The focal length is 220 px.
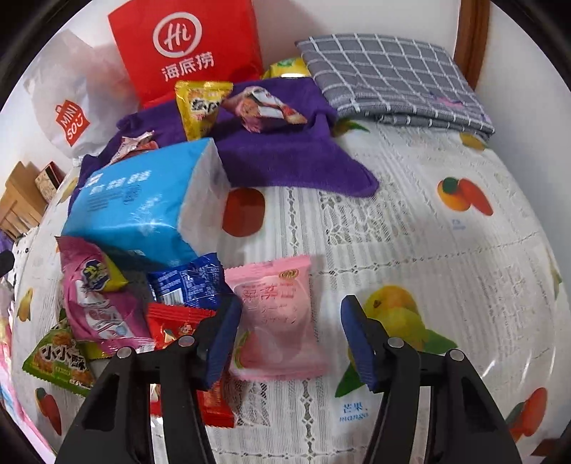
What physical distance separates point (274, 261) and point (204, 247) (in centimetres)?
5.0

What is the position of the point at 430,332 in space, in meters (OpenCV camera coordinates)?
(0.092, 0.059, 0.115)

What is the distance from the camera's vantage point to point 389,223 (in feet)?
0.53

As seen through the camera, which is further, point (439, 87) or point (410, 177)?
point (439, 87)

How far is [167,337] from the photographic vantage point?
0.10 meters

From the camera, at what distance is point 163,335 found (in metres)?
0.11

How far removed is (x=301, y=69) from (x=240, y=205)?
0.27 metres

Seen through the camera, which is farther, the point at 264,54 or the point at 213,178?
the point at 264,54

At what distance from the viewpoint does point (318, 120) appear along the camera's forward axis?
192mm

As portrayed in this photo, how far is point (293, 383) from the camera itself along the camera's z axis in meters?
0.11

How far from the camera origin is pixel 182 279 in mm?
126

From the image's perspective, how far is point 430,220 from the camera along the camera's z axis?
0.16 metres

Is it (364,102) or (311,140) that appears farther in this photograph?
(364,102)

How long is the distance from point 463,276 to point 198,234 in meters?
0.20

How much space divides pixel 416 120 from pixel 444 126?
0.06 m

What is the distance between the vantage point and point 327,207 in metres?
0.17

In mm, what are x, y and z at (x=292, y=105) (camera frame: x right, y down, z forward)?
(3, -193, 265)
